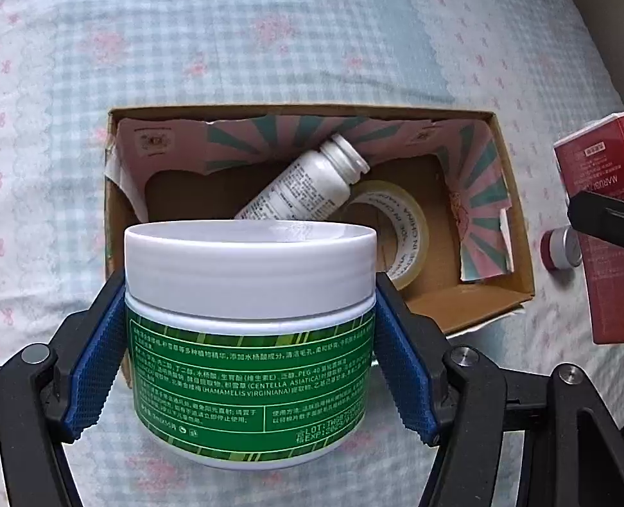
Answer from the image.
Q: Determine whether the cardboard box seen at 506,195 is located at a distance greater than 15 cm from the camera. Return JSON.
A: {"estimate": true}
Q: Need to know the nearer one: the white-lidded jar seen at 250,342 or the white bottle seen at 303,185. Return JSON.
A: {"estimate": "white-lidded jar"}
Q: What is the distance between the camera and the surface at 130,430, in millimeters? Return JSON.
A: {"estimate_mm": 281}
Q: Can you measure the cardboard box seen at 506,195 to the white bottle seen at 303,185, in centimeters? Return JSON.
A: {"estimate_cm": 18.0}
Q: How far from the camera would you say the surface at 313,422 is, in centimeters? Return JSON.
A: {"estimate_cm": 9.0}
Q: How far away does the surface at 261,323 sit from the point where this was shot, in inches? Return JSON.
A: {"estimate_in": 3.2}
